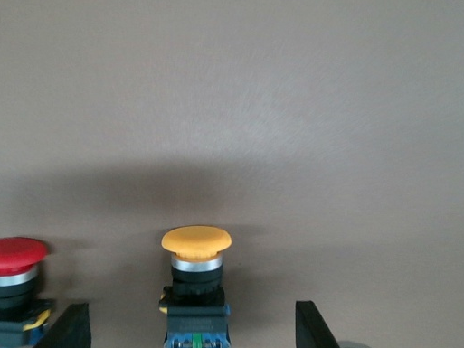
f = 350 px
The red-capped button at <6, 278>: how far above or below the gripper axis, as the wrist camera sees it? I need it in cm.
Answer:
To bring the jaws onto the red-capped button at <6, 278> vertically in the wrist view, the gripper should travel 0.4 cm up.
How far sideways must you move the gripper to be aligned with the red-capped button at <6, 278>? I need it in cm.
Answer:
The side-to-side move that centers the gripper on the red-capped button at <6, 278> is 10.3 cm to the left.
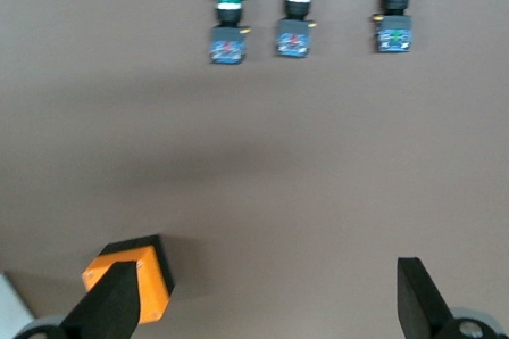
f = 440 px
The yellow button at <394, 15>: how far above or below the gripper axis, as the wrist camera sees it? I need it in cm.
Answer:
To bring the jaws onto the yellow button at <394, 15> vertically in the wrist view, the gripper should travel 12.2 cm up.
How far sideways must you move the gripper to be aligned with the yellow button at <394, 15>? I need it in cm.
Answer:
The side-to-side move that centers the gripper on the yellow button at <394, 15> is 12.1 cm to the right.
